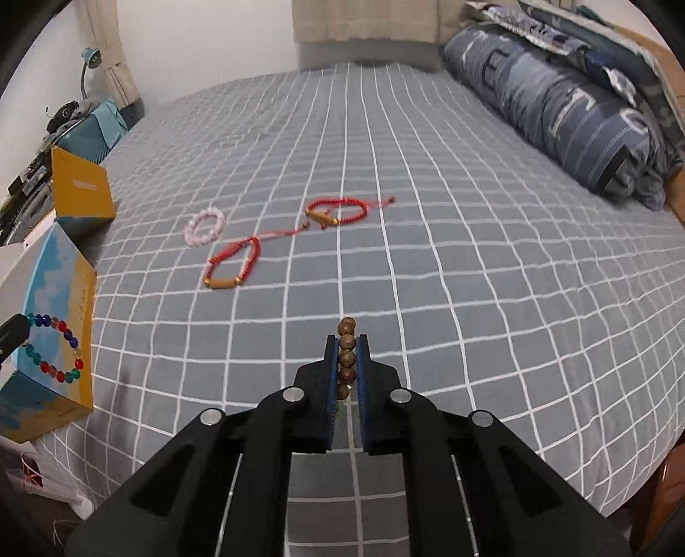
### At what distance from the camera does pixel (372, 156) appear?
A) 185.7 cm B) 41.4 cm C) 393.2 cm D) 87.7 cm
B)

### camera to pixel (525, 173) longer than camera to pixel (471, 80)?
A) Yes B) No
B)

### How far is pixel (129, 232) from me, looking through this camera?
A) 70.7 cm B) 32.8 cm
B)

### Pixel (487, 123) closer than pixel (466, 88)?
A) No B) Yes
B)

